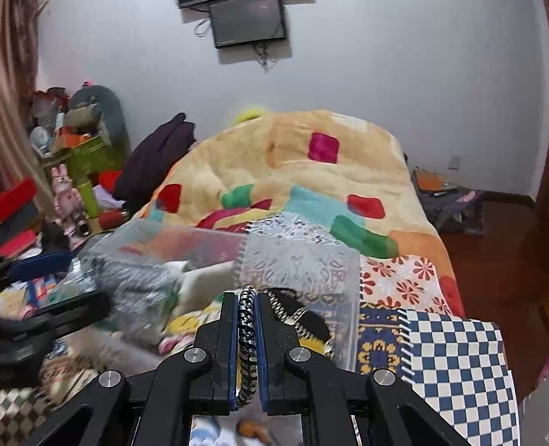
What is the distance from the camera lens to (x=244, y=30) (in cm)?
117.0

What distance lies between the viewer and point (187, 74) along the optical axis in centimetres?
140.2

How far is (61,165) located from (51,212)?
26.46 inches

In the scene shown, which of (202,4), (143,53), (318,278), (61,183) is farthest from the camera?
(143,53)

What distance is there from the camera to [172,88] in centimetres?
145.9

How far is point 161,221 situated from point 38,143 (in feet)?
5.184

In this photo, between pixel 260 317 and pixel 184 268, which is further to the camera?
pixel 184 268

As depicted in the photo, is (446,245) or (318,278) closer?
(318,278)

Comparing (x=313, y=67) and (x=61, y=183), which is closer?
(x=61, y=183)

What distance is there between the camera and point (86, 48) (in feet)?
4.186

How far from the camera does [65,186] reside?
2.968 ft

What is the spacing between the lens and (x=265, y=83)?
140.5 cm

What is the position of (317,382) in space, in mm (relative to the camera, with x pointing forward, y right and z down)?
(65, 13, 43)

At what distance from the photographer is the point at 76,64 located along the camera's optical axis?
1.341m

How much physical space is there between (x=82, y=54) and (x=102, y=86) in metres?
0.332

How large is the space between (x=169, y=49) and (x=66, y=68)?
929mm

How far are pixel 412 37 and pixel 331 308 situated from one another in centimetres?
156.9

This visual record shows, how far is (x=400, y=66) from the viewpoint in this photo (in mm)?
1222

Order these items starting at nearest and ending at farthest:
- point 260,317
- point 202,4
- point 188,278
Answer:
point 260,317, point 188,278, point 202,4

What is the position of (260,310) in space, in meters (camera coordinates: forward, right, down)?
(0.105, -0.005, 0.035)

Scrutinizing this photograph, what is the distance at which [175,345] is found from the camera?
161mm

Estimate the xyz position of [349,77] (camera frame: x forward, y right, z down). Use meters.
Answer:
(1.317, 0.434, -0.802)

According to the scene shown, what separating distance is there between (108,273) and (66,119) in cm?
190.6
